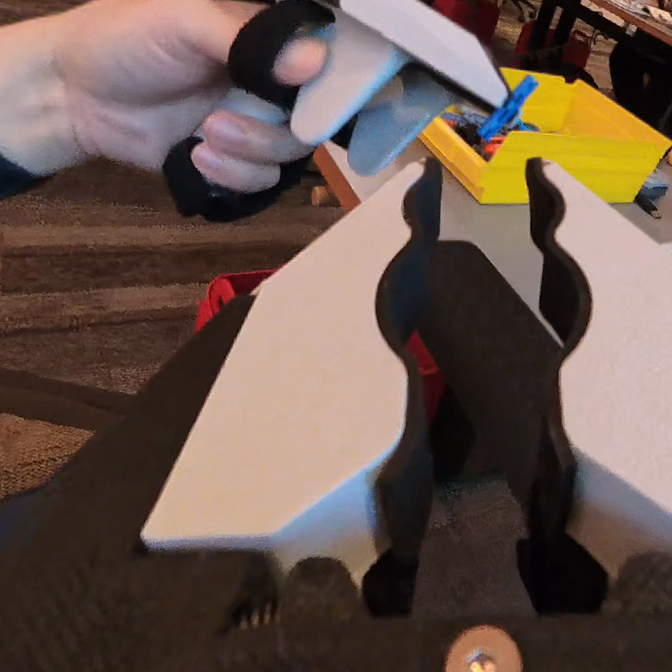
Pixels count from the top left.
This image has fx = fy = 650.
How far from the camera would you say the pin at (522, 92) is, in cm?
about 18.0cm

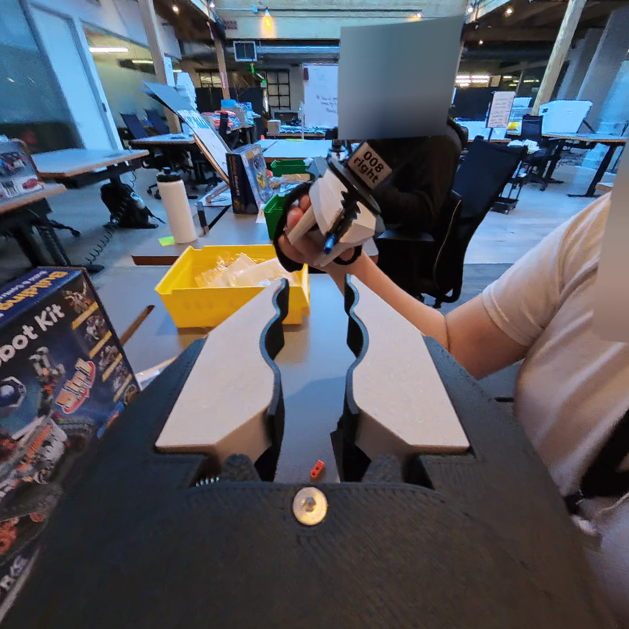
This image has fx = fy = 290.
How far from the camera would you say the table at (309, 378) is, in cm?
about 50.1cm

